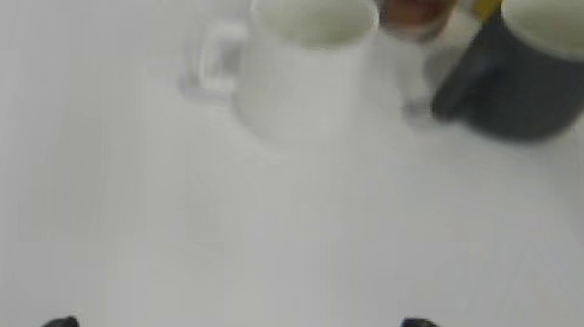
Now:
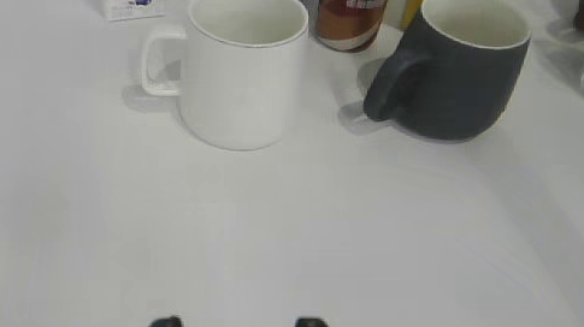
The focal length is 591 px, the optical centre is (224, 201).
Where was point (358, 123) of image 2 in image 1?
[423, 121]
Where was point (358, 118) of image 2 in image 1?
[423, 116]
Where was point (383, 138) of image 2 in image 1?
[449, 140]
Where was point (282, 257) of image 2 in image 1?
[338, 269]
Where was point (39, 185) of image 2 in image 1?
[94, 182]
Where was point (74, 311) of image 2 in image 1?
[128, 318]
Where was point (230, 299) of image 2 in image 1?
[284, 313]
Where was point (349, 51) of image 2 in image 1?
[417, 39]
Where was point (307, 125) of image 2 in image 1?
[368, 124]
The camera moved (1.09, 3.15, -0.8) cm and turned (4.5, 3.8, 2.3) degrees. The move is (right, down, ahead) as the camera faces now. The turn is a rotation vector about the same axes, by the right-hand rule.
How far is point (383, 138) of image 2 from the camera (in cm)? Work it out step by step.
In image 1: (449, 140)
Lens distortion: small
Without the rotation = (449, 140) rotated by (-4.5, -3.8, -2.3) degrees = (402, 180)
Parallax in y = 180 - 138 = 42 px
Pixels from centre = 180 - 201 = -21 px
Depth = (focal length * move down - pixels from centre * move ahead) / parallax = (591 * 3.15 - (-21) * (-0.8)) / 42 = (1861.65 - 16.8) / 42 = 1844.85 / 42 = 43.9 cm
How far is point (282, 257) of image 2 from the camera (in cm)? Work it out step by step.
In image 1: (338, 269)
Lens distortion: small
Without the rotation = (338, 269) rotated by (-4.5, -3.8, -2.3) degrees = (302, 312)
Parallax in y = 312 - 257 = 55 px
Pixels from centre = 312 - 201 = 111 px
Depth = (focal length * move down - pixels from centre * move ahead) / parallax = (591 * 3.15 - 111 * (-0.8)) / 55 = (1861.65 - (-88.8)) / 55 = 1950.45 / 55 = 35.5 cm
